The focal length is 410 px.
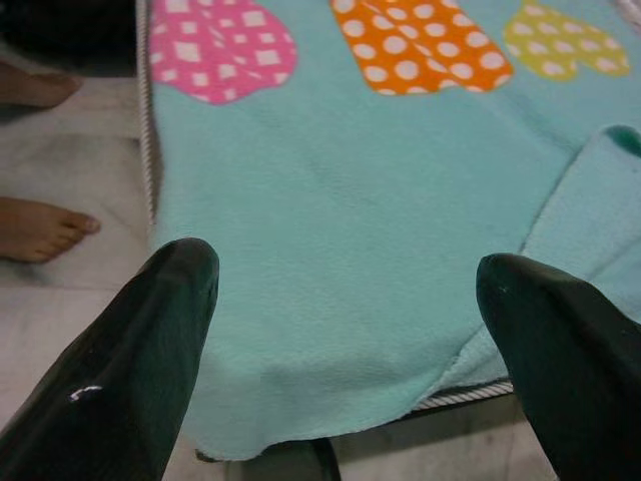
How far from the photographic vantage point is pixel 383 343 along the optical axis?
0.748ft

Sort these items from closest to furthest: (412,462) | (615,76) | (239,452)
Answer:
(239,452) < (615,76) < (412,462)

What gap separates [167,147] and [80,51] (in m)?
0.774

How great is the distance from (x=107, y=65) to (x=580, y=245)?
0.956m

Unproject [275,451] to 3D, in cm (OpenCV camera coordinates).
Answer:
(-3.3, 14.3, 27.4)

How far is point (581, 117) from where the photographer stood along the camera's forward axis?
34.5 centimetres

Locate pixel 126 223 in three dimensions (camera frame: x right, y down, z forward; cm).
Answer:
(-34.9, -2.9, 71.0)

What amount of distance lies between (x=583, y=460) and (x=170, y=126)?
0.276 metres

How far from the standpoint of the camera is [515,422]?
648 millimetres

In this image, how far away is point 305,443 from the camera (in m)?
0.285

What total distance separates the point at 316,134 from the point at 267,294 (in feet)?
0.415

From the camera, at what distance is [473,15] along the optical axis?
39.9 centimetres

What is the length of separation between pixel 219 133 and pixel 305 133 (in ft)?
0.197

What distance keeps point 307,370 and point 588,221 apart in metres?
0.218

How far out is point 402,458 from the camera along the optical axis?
0.601 m

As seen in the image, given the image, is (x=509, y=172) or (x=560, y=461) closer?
(x=560, y=461)

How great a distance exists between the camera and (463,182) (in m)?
0.289

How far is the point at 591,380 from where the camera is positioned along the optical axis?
0.062 meters

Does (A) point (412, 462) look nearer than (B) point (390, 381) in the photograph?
No

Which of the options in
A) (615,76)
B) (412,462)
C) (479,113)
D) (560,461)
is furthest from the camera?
(412,462)

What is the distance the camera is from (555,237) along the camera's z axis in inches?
10.65

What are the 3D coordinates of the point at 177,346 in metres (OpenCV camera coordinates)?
(-0.027, 0.020, 0.075)

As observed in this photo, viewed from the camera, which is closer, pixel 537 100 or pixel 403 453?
pixel 537 100
